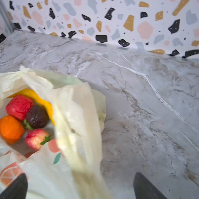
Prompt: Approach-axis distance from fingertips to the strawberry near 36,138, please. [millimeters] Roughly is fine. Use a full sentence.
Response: Looking down the gripper's axis, the fingertips are behind the strawberry near 36,138 by 180 mm.

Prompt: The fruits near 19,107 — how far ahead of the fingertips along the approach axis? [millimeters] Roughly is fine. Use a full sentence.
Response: In the gripper's forward direction, the gap from the tips to the fruits near 19,107 measures 242 mm.

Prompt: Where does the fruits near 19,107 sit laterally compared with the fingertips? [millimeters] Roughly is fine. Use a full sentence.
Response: The lateral shift required before the jaws line up with the fruits near 19,107 is 169 mm to the left.

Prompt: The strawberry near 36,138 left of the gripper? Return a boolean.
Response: True

